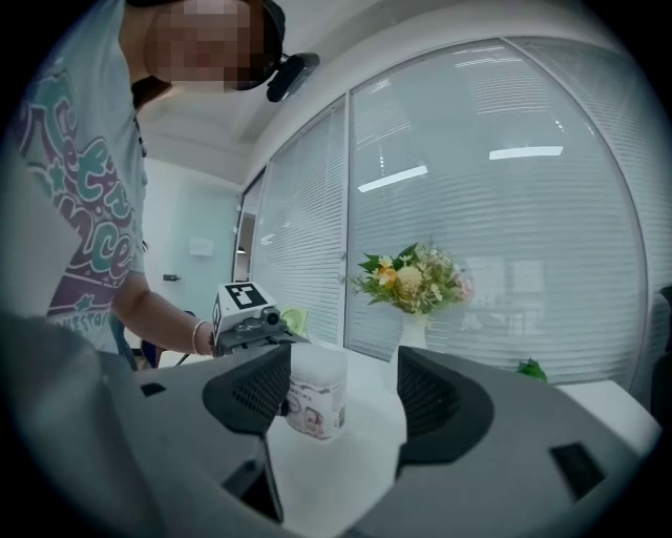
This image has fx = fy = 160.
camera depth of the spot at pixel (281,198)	44.0 in
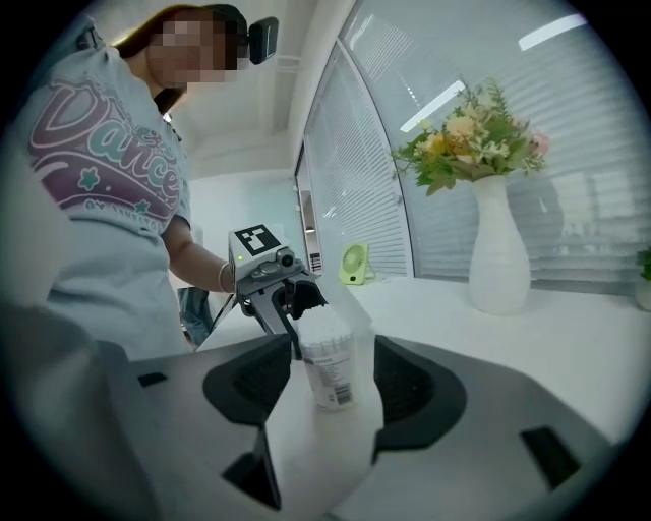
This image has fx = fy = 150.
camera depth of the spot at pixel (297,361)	6.8 in
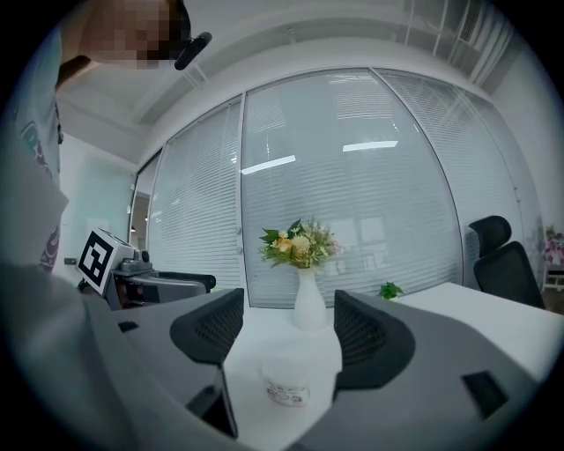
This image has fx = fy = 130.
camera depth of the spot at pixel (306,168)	23.2 in
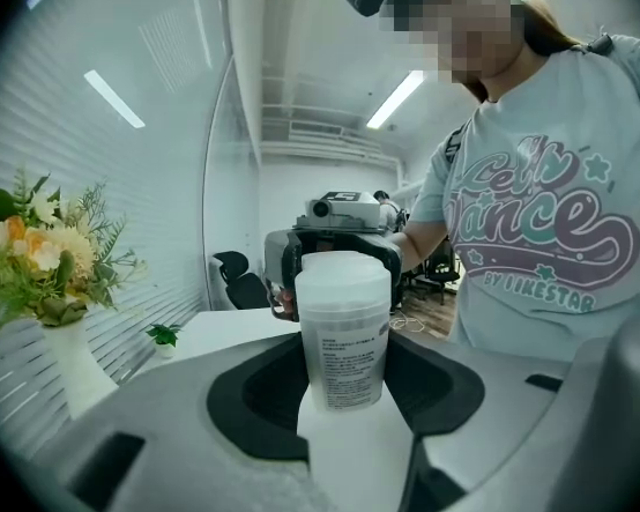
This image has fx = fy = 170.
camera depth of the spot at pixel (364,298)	3.0 in
